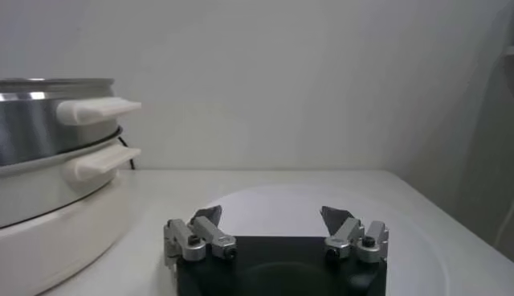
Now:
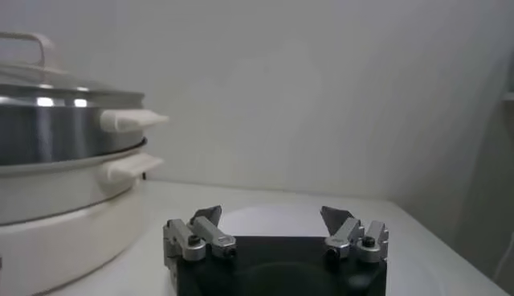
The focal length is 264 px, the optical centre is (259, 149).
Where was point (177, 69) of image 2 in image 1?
[155, 48]
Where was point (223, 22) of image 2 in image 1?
out of view
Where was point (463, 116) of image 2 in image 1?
[464, 77]
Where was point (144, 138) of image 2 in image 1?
[118, 127]
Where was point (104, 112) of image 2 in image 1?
[60, 104]
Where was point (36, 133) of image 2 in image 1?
out of view
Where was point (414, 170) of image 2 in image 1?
[412, 138]
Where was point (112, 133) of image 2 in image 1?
[76, 127]
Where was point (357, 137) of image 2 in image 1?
[352, 108]
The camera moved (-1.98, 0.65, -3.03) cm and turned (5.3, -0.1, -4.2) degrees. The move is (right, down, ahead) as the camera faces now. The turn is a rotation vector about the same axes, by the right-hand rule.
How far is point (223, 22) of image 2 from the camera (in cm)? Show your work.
Same point in image 1: out of view, so can't triangulate
Depth by eye ≈ 60.6 cm
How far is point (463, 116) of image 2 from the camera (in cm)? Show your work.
Same point in image 1: (464, 77)
Lens distortion: small
With the camera's turn undone = (464, 77) rotated by (-5.3, 0.1, 4.2) degrees = (465, 117)
Shift in x = 465 - 463 = 2 px, too small to triangulate
Depth by eye ≈ 61.6 cm
